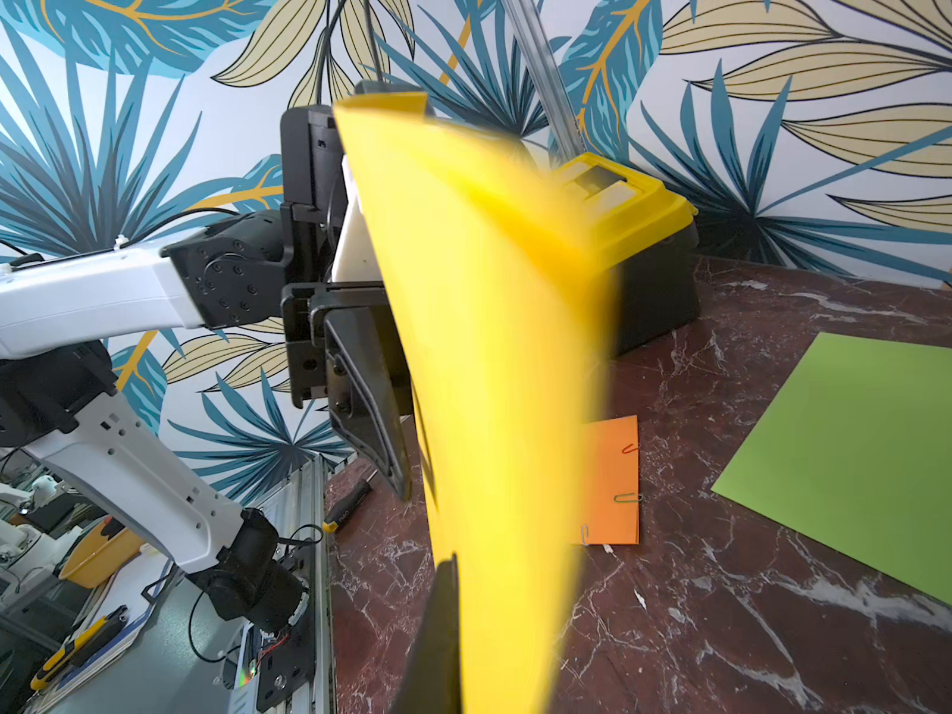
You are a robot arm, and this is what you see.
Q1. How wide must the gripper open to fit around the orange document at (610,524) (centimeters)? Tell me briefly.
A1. Probably around 4.9 centimetres.

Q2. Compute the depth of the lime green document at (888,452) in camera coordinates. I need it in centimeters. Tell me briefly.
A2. Roughly 31.8 centimetres from the viewpoint.

